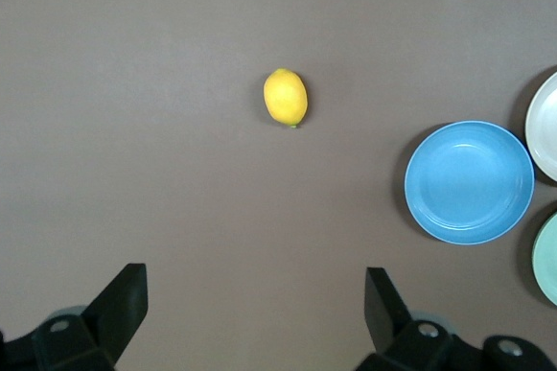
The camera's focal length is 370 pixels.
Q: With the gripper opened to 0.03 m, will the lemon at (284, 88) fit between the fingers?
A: no
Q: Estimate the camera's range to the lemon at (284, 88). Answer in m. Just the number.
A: 0.548
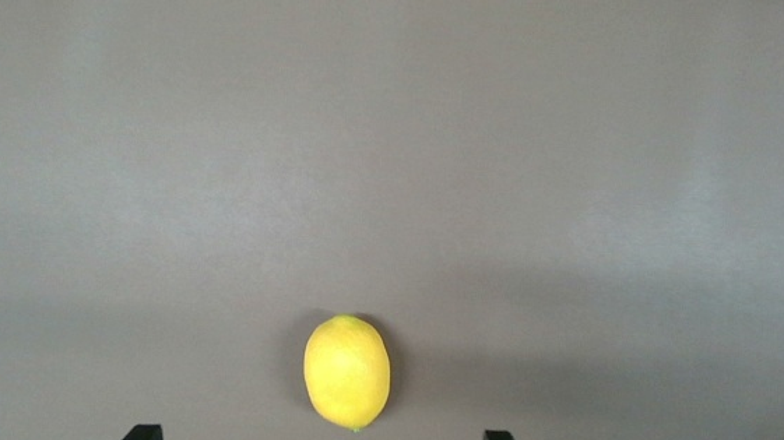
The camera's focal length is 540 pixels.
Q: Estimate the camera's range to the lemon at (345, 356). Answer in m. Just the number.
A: 0.375
